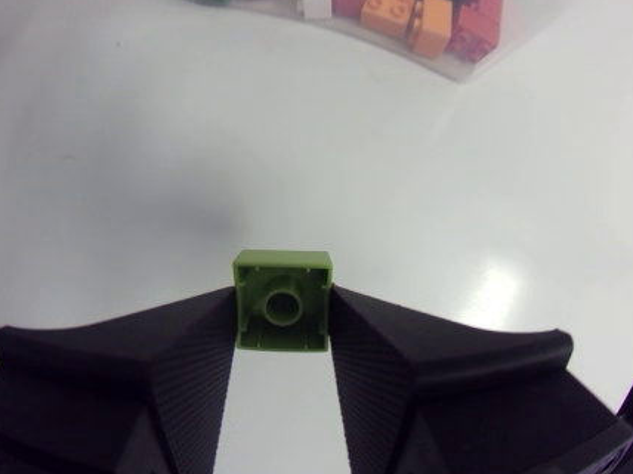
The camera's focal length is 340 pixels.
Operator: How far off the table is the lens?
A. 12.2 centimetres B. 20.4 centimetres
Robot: B.
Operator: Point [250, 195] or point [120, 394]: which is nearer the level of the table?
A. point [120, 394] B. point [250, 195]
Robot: B.
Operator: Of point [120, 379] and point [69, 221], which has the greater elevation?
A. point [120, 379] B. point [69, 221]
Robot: A.
